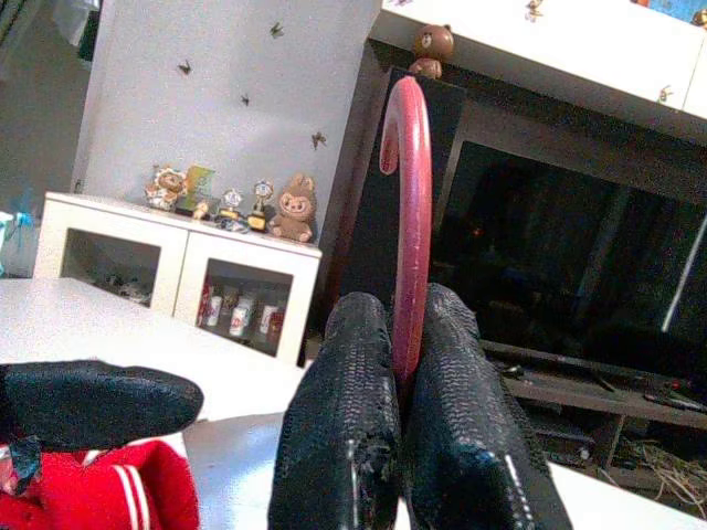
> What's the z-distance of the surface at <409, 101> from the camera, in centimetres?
The depth is 7.5 centimetres.
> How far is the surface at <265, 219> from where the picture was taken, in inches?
The depth is 55.4 inches.
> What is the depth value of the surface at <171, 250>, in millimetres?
Depth: 1114 millimetres.
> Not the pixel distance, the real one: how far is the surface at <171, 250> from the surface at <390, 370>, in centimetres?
Somewhere around 114.3 centimetres.
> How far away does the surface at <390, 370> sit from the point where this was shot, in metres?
It's about 0.068 metres away.
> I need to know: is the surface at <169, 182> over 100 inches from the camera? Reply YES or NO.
NO.
